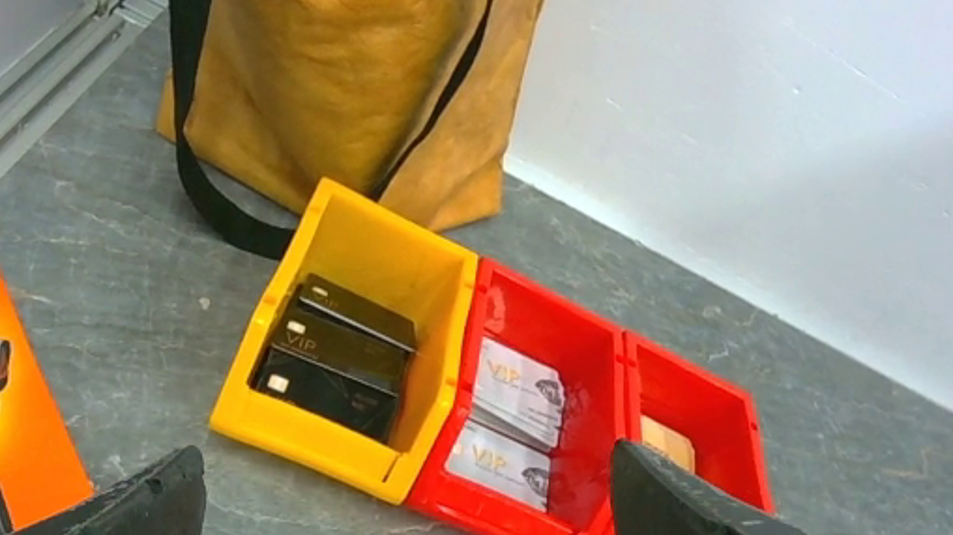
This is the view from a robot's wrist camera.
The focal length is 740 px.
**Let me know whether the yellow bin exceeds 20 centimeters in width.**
No.

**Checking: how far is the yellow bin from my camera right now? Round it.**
50 centimeters.

